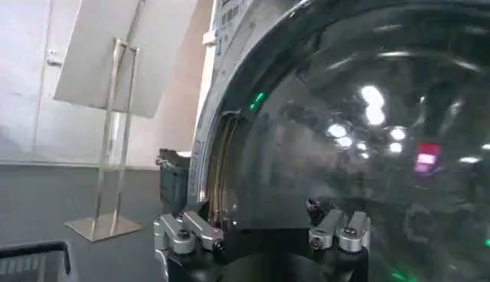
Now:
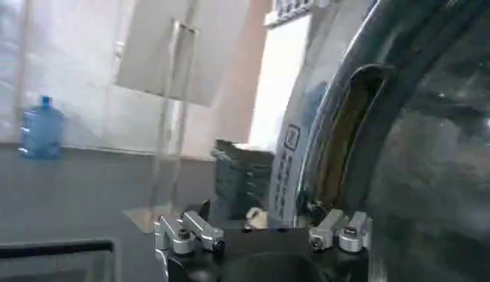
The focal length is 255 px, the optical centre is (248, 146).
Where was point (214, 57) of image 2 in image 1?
[155, 74]
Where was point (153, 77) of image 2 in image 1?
[95, 92]
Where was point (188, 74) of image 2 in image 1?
[130, 89]
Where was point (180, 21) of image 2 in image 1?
[121, 41]
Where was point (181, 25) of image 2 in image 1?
[123, 45]
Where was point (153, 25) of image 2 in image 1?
[94, 44]
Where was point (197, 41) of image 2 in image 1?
[139, 59]
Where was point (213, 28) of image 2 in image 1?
[153, 48]
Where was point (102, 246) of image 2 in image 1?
[55, 247]
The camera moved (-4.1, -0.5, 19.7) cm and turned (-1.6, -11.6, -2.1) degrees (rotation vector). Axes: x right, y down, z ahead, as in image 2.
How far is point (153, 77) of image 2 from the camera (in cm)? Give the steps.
Match in image 1: (95, 92)
Lens distortion: small
Corrected for the turn = (95, 92) rotated by (1.6, 11.6, 2.1) degrees = (160, 86)
Shift in y = 86 - 77 = 9 px, too small to triangulate
Estimated depth: about 126.8 cm
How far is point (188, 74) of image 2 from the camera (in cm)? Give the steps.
Match in image 1: (130, 89)
Lens distortion: small
Corrected for the turn = (130, 89) rotated by (1.6, 11.6, 2.1) degrees = (190, 82)
Shift in y = 82 - 74 = 8 px, too small to triangulate
Estimated depth: about 133.6 cm
